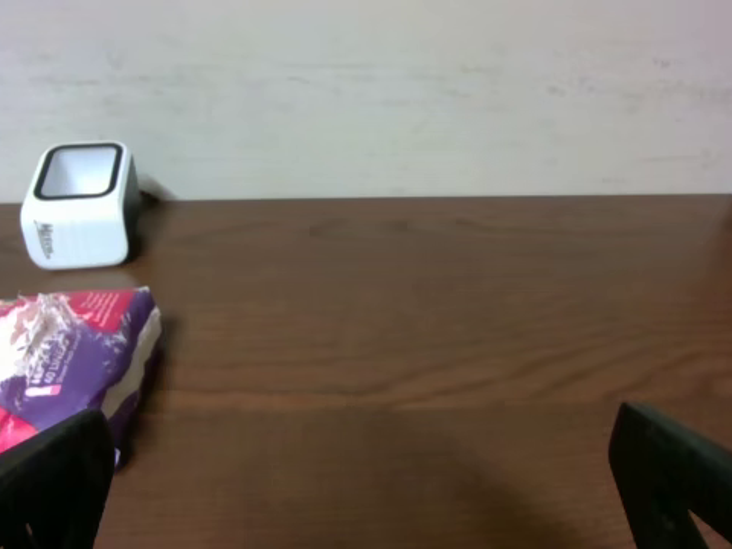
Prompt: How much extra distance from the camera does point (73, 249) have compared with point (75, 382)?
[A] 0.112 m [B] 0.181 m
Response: B

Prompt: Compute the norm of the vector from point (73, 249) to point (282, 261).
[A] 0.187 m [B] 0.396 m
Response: A

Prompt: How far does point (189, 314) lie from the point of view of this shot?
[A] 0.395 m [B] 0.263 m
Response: A

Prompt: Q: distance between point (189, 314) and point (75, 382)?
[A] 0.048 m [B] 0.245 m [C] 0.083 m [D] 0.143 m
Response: D

